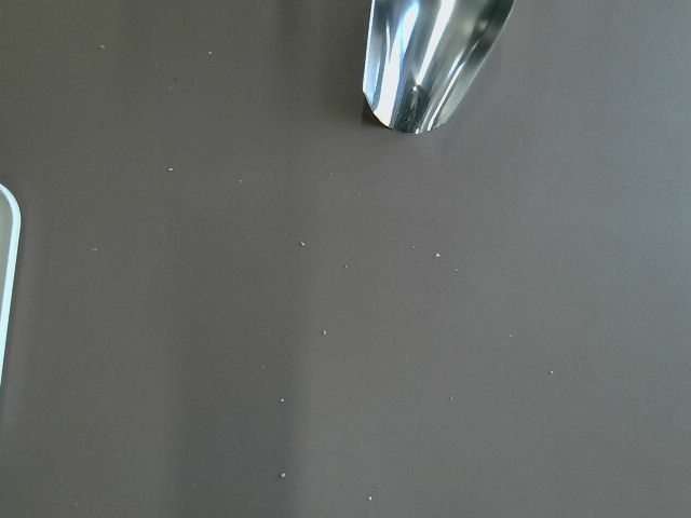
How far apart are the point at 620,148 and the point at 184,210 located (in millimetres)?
339

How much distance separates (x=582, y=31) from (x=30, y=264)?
466 millimetres

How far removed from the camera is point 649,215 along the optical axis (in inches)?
14.95

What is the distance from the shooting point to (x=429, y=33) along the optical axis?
36.8 centimetres

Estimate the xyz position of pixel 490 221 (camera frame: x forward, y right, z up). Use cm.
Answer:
(38.3, 11.0, 2.7)

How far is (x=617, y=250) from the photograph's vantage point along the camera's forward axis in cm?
38.0

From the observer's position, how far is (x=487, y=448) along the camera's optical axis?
0.377m

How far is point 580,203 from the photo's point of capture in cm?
38.1

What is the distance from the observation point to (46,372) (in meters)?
0.387

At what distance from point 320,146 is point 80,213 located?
0.195m

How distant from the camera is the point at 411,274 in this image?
0.383 meters

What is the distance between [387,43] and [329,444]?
0.302 meters

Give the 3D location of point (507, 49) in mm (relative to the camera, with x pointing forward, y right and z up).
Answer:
(386, 125, 161)

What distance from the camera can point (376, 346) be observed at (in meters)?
0.382

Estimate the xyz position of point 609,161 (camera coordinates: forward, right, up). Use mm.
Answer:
(382, 201, 74)

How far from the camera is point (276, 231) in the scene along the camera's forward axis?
0.386 metres

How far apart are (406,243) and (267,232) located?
108 mm

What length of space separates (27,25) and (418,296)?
0.378m
